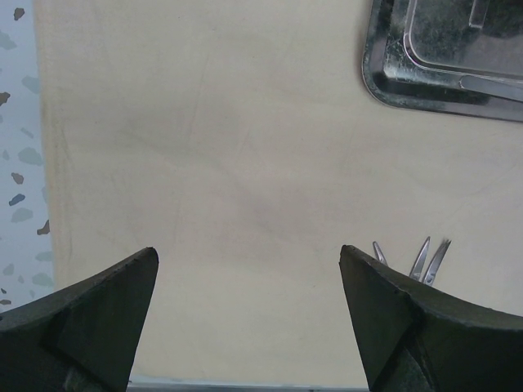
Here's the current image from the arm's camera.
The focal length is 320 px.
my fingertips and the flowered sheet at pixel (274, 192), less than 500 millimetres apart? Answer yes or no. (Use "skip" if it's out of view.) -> skip
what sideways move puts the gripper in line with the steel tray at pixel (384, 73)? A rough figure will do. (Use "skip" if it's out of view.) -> right by 106 millimetres
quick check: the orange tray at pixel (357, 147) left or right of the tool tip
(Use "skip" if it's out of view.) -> skip
